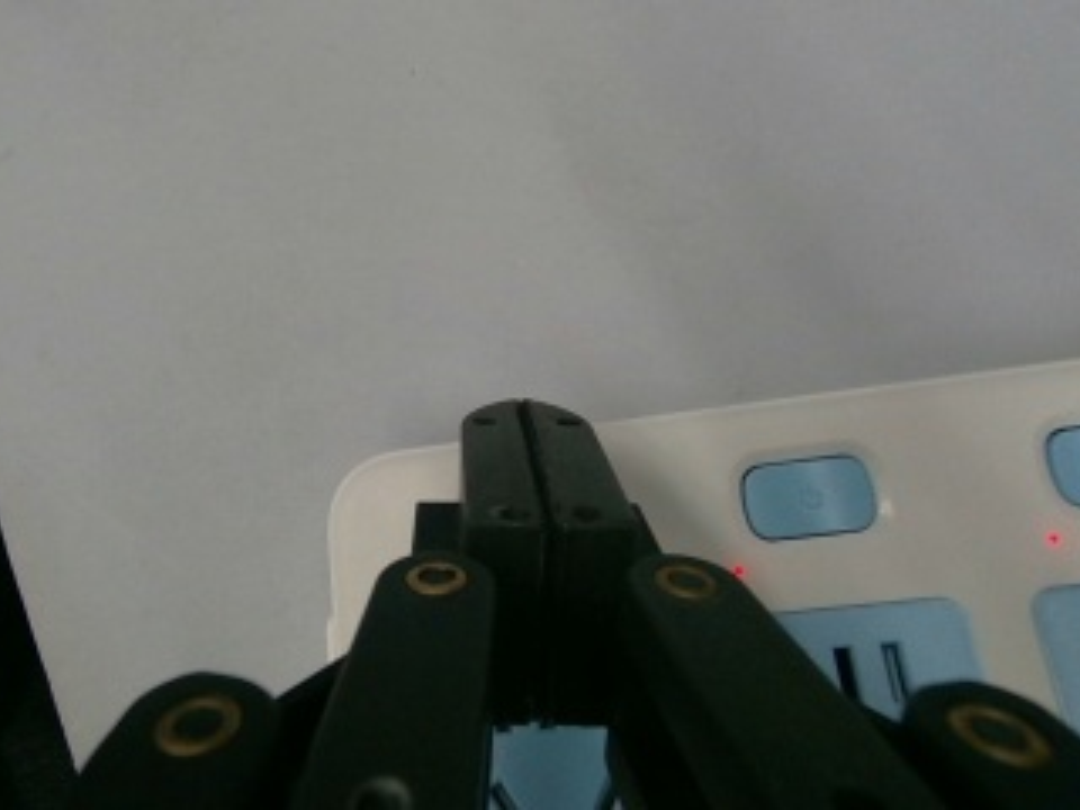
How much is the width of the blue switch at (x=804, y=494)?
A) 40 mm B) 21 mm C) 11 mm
C
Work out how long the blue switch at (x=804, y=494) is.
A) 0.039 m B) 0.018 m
B
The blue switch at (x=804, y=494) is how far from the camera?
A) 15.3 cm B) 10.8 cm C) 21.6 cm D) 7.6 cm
B
